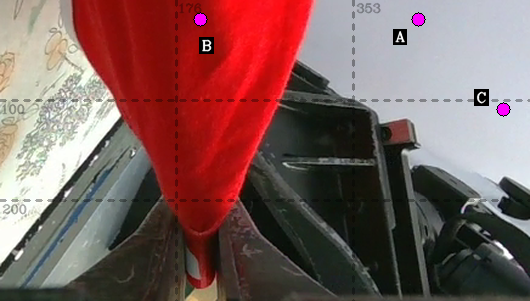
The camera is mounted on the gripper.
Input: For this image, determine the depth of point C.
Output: 32 inches
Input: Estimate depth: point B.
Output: 4 inches
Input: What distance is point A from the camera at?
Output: 30 inches
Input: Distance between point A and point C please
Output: 8 inches
